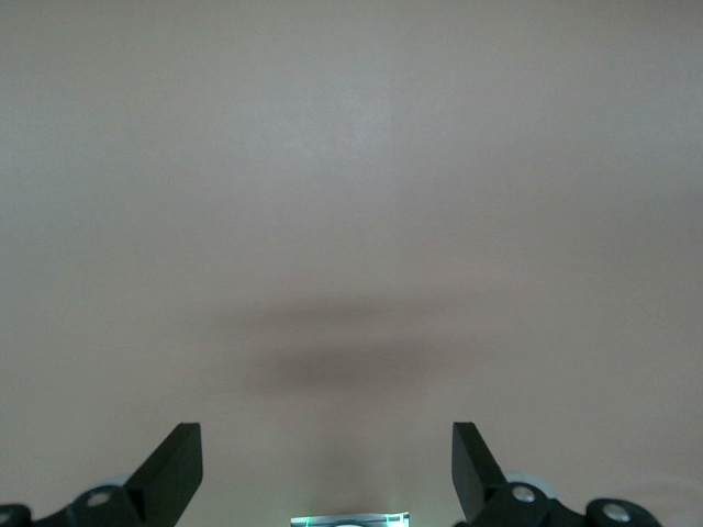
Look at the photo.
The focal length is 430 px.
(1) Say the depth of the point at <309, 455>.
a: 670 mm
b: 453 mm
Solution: a: 670 mm
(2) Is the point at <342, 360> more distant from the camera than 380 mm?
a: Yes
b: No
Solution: a: Yes
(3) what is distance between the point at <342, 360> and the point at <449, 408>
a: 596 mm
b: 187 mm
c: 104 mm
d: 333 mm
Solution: b: 187 mm
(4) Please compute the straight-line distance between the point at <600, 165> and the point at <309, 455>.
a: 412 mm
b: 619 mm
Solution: b: 619 mm
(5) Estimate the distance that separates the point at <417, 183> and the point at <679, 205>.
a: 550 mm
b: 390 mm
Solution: b: 390 mm
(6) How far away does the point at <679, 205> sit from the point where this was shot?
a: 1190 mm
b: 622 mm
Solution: b: 622 mm
